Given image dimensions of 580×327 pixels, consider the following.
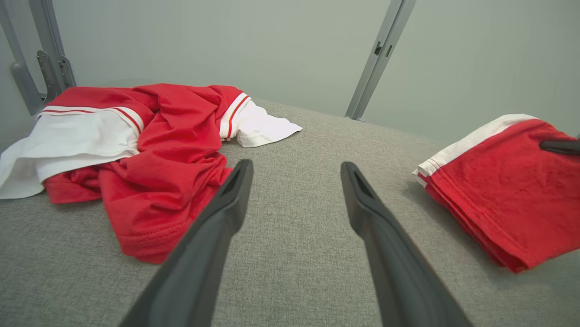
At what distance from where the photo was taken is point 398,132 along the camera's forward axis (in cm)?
46.2

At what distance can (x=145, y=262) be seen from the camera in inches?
6.18

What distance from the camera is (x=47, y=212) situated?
0.165 m

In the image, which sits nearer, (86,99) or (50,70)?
(86,99)

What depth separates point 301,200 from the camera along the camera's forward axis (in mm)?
232

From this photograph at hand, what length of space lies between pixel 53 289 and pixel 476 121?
1.100 metres

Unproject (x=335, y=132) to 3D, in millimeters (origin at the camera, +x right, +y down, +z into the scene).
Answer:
(77, -41, 372)

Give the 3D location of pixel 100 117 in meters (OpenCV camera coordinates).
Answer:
(-0.183, -0.038, 0.207)

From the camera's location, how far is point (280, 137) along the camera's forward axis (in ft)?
1.017

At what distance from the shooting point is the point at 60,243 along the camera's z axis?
5.98 inches

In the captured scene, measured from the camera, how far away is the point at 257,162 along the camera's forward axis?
26.2 centimetres

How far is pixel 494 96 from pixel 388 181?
77.4 centimetres

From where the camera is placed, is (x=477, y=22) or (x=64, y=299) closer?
(x=64, y=299)

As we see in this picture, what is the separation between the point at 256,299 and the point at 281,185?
11.2 cm

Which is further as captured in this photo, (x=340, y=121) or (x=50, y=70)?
(x=50, y=70)

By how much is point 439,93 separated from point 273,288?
83.7 cm

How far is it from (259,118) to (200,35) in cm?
46.6

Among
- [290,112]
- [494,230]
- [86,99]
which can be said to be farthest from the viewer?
[290,112]

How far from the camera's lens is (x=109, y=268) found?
14.9 cm

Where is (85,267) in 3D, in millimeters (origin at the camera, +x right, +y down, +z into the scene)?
(-142, 77, 145)

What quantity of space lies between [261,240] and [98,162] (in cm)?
15.1

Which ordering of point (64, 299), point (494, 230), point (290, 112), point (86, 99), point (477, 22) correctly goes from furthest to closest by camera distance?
point (477, 22) → point (290, 112) → point (86, 99) → point (494, 230) → point (64, 299)

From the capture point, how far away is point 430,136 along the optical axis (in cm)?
83.4
